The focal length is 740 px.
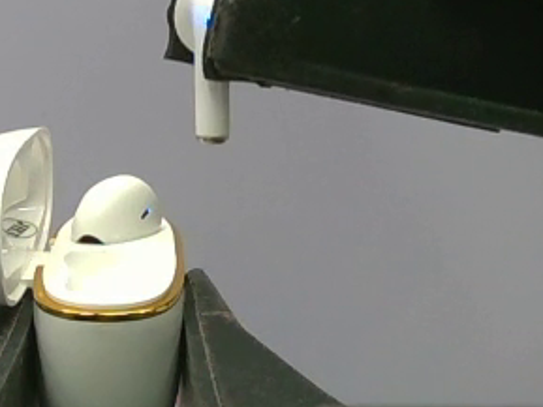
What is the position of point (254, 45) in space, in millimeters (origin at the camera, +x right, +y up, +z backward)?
(-3, 27, -127)

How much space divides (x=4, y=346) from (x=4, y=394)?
0.043 ft

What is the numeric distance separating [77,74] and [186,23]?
2.248 ft

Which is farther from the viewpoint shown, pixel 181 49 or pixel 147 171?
pixel 147 171

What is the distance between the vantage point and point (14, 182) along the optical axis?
0.11 m

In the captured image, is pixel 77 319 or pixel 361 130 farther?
pixel 361 130

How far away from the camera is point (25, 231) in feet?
0.40

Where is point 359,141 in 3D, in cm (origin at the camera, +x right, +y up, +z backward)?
(8.1, 5.9, -71.9)

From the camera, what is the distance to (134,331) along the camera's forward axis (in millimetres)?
104

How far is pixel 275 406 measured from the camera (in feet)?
0.27

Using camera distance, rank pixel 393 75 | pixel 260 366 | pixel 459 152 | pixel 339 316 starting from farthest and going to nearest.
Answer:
pixel 339 316 > pixel 459 152 > pixel 393 75 > pixel 260 366

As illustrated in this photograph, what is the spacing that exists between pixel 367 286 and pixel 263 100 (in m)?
0.21

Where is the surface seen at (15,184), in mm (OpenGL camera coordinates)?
(-41, 3, -113)

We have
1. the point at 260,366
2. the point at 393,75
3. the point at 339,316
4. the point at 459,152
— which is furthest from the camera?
the point at 339,316

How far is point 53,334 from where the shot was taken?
0.340 feet

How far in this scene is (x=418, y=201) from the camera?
72.0cm

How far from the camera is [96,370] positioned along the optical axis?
104 millimetres

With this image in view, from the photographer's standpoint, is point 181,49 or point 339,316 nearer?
point 181,49

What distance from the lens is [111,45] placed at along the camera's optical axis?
0.76m

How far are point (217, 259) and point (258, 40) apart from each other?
67.7 centimetres

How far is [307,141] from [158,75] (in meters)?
0.17

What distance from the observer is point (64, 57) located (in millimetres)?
783

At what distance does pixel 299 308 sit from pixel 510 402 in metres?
0.22
